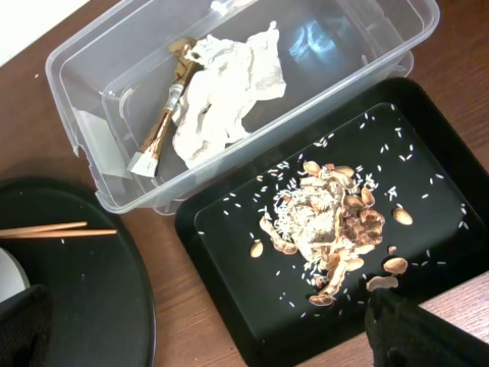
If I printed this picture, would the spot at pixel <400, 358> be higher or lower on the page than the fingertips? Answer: lower
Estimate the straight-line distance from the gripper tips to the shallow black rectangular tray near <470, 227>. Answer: 33.1 cm
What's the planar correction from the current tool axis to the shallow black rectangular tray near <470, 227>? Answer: right 24.8 cm, down 9.7 cm
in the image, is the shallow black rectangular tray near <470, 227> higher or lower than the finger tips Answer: higher
